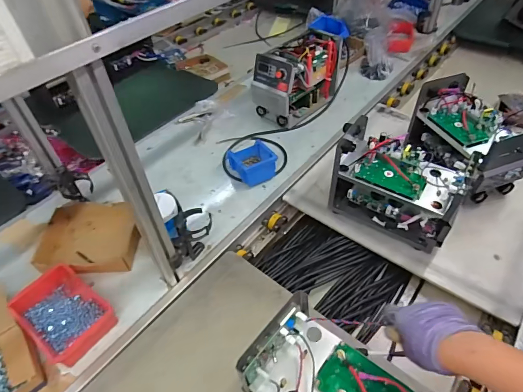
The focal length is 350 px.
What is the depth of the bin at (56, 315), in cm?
72.6
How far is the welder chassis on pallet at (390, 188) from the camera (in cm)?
85.5
